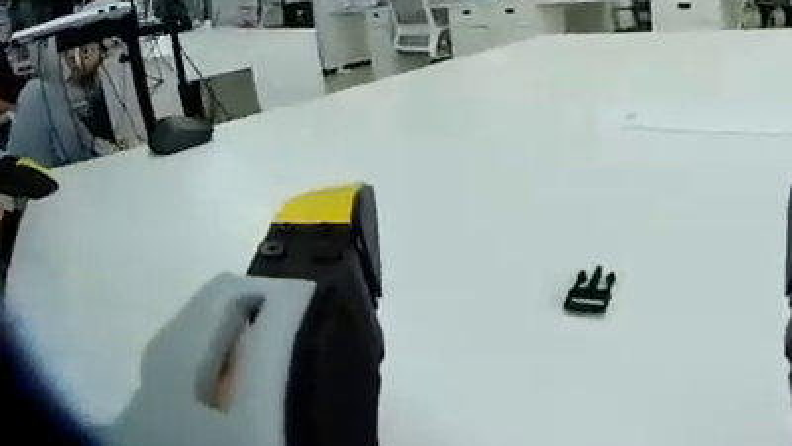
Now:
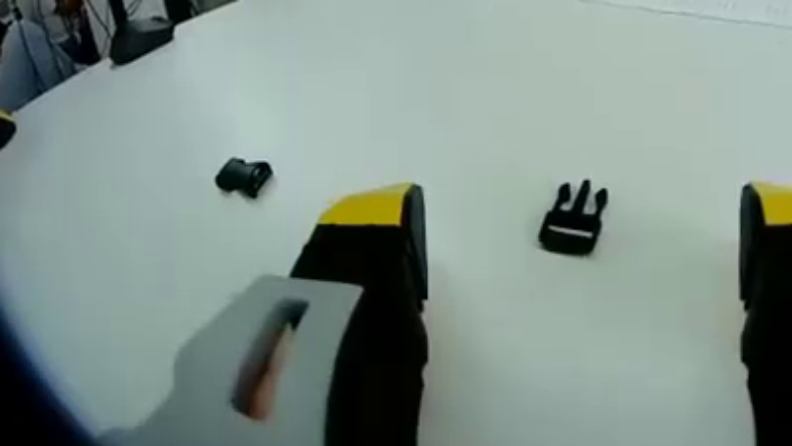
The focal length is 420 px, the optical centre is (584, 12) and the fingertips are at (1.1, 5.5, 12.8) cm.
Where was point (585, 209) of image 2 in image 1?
[598, 286]
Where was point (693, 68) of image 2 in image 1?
[687, 180]
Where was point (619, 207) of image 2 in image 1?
[625, 284]
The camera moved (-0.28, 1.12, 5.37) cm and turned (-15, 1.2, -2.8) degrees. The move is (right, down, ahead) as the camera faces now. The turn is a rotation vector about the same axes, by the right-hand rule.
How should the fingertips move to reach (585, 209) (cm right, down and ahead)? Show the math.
Same point in image 1: (598, 286)
Lens distortion: too large to triangulate
Depth ≈ 14.0 cm
Right of the camera ≈ 0.0 cm
Down from the camera ≈ 7.1 cm
From the fingertips = (right, down, depth) - fingertips = (0.0, 7.1, 14.0) - (1.1, 5.5, 12.8) = (-1.1, 1.6, 1.2) cm
Would closing now pinch that exact spot? maybe
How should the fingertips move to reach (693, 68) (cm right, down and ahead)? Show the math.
Same point in image 1: (687, 180)
Lens distortion: too large to triangulate
Depth ≈ 24.2 cm
Right of the camera ≈ 6.5 cm
Down from the camera ≈ 3.3 cm
From the fingertips = (right, down, depth) - fingertips = (6.5, 3.3, 24.2) - (1.1, 5.5, 12.8) = (5.4, -2.2, 11.4) cm
Would closing now pinch that exact spot? no
